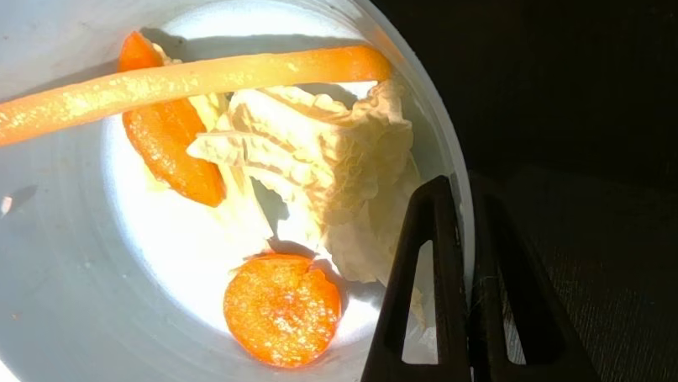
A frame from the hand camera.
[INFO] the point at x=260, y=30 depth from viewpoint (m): 0.161
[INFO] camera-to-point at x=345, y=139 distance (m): 0.155
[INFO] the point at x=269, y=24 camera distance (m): 0.160
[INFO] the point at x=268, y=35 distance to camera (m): 0.161
